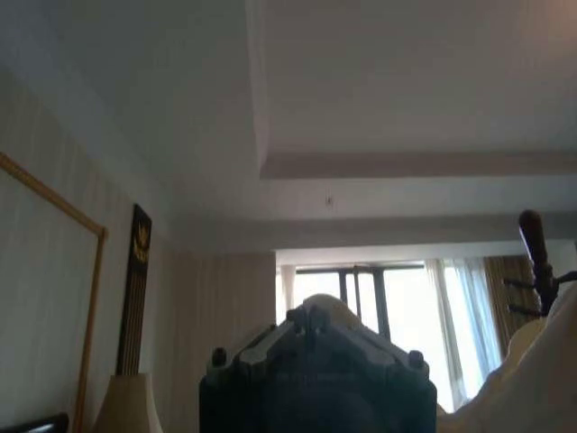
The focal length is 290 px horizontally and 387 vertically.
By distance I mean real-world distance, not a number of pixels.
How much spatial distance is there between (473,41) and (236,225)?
263.5cm

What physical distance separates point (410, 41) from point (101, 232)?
211.4cm

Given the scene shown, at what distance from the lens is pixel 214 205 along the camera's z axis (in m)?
3.052

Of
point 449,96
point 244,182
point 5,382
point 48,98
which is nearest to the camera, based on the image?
point 5,382

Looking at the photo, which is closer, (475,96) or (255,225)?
(475,96)

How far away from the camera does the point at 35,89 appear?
1377 millimetres

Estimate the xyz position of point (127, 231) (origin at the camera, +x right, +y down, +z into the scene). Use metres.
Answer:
(-1.268, 0.067, 2.228)

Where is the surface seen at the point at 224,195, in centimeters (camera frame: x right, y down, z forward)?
(-68.3, -18.0, 288.6)

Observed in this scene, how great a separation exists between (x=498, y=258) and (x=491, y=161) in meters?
2.706

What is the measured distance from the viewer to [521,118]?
7.743 ft

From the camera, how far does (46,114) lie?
1443mm

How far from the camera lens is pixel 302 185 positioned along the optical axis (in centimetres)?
278.6

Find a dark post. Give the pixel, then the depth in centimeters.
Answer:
[538, 258], 134.2 centimeters

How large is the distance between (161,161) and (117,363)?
1167mm

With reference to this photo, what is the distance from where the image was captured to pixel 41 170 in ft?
4.611

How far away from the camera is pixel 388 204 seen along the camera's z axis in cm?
325.9

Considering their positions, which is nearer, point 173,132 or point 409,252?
point 173,132

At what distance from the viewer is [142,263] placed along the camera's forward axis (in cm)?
243.0
